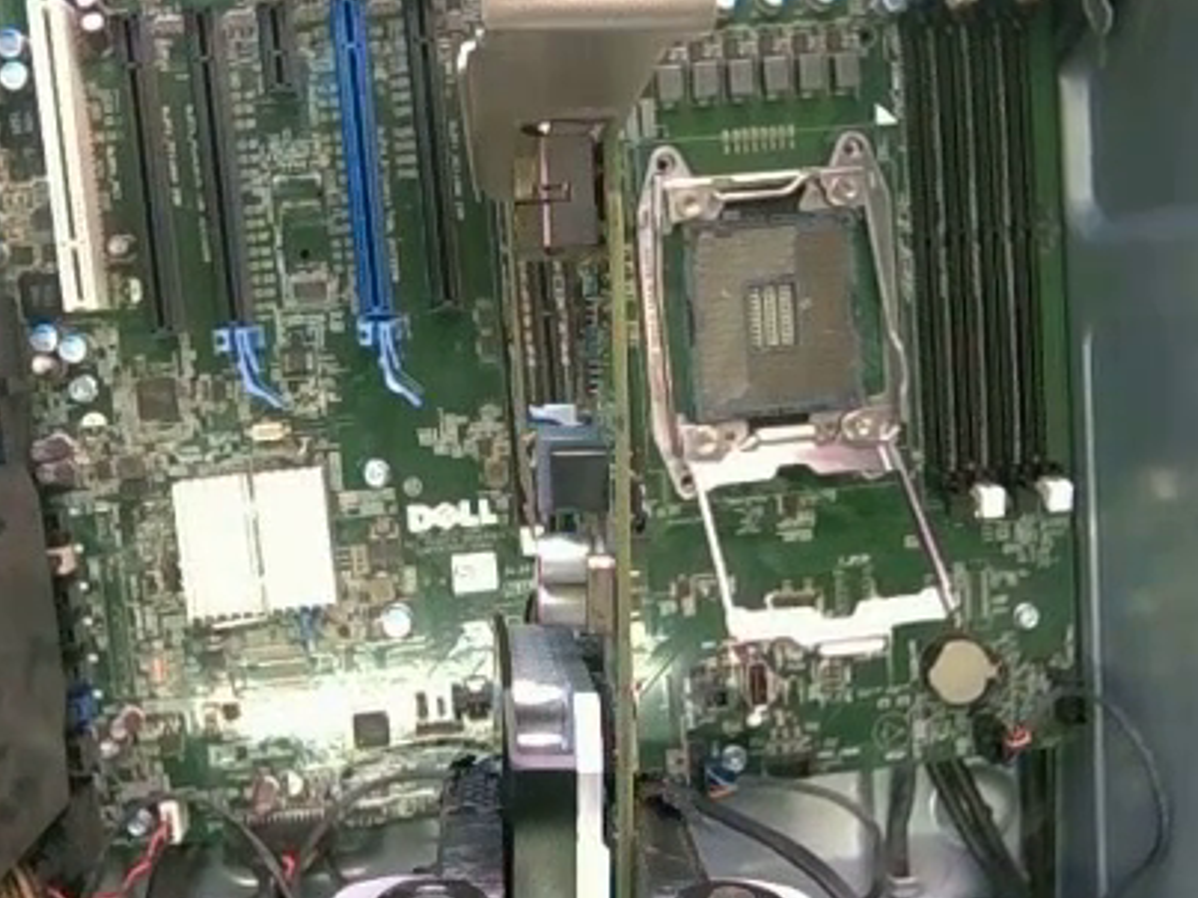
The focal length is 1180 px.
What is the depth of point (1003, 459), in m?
0.352
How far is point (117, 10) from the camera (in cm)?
33.0
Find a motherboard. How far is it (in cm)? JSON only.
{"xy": [334, 441], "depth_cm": 34.6}
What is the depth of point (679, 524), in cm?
35.3
